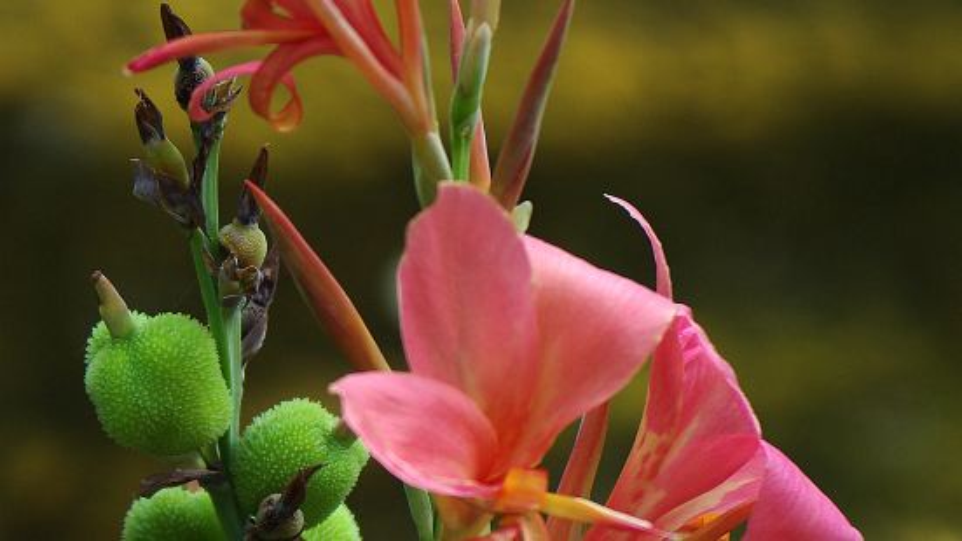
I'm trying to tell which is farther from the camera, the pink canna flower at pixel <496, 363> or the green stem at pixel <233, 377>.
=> The green stem.
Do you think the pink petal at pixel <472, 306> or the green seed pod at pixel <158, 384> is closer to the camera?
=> The pink petal.
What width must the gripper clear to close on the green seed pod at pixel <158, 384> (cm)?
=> 2.7 centimeters.
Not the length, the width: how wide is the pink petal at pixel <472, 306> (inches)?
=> 0.8 inches.
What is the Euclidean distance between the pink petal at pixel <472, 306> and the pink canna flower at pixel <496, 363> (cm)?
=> 1.1 centimeters.
